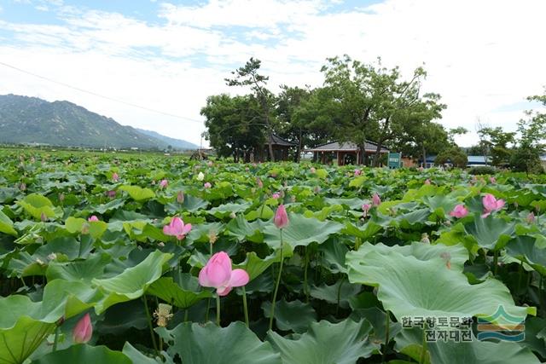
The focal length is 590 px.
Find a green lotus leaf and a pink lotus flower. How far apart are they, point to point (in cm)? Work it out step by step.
Green lotus leaf: pixel (426, 291), depth ≈ 184.5 cm
Pink lotus flower: pixel (222, 274), depth ≈ 171.3 cm
Difference across the image ≈ 63.3 cm
Depth difference = 184.5 - 171.3 = 13.2 cm
Total distance = √(difference across the image² + depth difference²) = √(63.3² + 13.2²) = 64.7 cm
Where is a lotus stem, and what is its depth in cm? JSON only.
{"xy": [276, 285], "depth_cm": 205.8}
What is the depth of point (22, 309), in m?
1.715
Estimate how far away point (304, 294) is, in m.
2.378
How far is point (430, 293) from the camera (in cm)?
183.0
